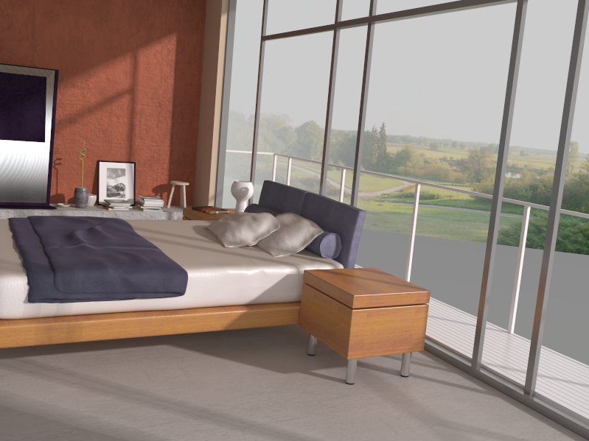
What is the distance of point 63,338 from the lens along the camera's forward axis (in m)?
3.72

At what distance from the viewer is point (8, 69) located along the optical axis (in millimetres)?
7278

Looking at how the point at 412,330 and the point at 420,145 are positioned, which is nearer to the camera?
the point at 412,330

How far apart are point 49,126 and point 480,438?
603 cm

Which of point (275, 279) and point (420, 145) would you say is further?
point (420, 145)

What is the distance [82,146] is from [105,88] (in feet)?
2.52

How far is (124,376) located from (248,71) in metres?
22.6

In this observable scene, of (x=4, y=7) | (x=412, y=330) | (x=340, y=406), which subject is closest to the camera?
(x=340, y=406)

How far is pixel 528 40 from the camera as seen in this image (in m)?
22.9

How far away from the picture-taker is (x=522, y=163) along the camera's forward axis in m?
23.5

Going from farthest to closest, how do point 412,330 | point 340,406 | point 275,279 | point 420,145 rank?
point 420,145 > point 275,279 > point 412,330 > point 340,406

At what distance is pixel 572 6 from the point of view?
73.6 feet

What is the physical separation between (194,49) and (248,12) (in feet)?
57.3

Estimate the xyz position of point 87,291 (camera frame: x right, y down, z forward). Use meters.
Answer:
(-1.17, 0.40, 3.76)

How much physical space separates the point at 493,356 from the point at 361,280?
109 cm

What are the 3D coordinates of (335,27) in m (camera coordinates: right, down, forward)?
(0.37, -1.71, 5.76)

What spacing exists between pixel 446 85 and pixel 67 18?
713 inches

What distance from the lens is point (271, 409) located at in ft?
11.5

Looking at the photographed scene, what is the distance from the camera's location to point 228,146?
25.9 metres

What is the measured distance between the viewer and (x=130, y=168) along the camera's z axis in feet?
27.6

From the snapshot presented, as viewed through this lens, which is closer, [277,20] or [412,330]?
[412,330]

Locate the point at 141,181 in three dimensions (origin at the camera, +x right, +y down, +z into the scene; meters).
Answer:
(-1.97, -0.50, 8.53)

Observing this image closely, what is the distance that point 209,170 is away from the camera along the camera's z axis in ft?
27.4
